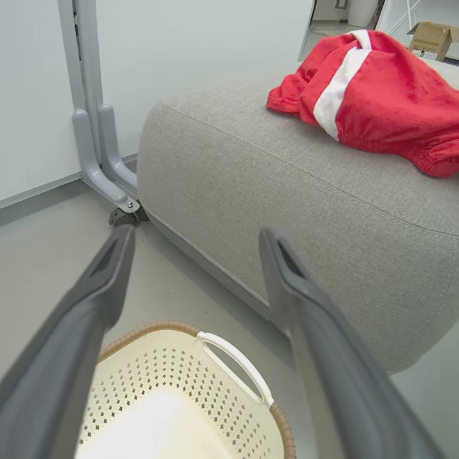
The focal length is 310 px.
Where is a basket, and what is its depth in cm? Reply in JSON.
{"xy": [161, 377], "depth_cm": 46.0}
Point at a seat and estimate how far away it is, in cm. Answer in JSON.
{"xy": [289, 192], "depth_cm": 40.0}
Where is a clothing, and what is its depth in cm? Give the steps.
Pixel: (391, 102)
Endpoints: (389, 154), (430, 67)
Span in the image = √((430 - 389)² + (154 - 67)²) = 96 px
Real span ≈ 11.6 cm
Distance from the camera = focal length × real span / span in the image = 310 × 11.6 / 96 = 37.5 cm
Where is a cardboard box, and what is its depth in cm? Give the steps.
Pixel: (432, 39)
Endpoints: (412, 35), (452, 44)
Span in the image = √((452 - 412)² + (44 - 35)²) = 41 px
Real span ≈ 34.7 cm
Distance from the camera = focal length × real span / span in the image = 310 × 34.7 / 41 = 262.4 cm
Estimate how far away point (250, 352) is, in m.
0.550
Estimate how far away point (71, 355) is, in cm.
6.3
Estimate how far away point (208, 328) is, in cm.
57.6
